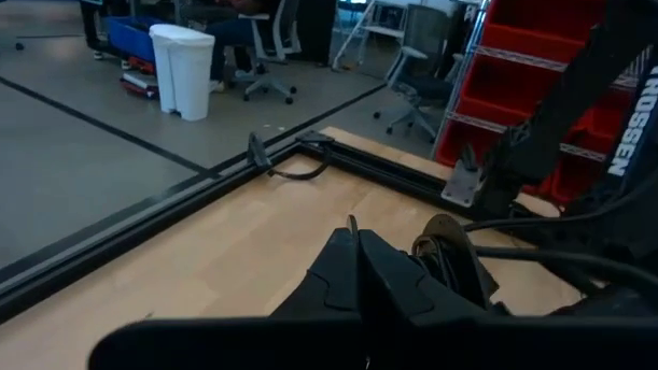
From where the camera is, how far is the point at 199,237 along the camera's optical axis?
17.25 inches

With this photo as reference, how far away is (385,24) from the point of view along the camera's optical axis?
4.967m

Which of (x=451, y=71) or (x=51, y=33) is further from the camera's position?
(x=51, y=33)

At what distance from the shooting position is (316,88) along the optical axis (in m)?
4.089

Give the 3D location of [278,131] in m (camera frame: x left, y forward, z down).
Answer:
(0.412, 2.835, -0.433)

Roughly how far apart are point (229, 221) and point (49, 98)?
3.096 meters

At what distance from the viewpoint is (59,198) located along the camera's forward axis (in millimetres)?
1686

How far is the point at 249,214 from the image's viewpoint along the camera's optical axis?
0.497 metres

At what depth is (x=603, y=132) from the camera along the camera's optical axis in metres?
1.525

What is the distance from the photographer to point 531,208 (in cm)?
62.5

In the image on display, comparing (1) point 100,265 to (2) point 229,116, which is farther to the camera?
(2) point 229,116

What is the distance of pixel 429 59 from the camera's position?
9.935 ft

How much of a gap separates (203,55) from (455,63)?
216.1 cm

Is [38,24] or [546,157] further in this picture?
[38,24]

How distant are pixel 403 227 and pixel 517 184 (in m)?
0.187

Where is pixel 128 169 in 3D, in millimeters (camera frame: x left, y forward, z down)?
(1166, 2015, -91)

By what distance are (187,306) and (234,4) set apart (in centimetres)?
314.0

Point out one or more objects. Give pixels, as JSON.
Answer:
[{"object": "puck", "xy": [449, 256]}]
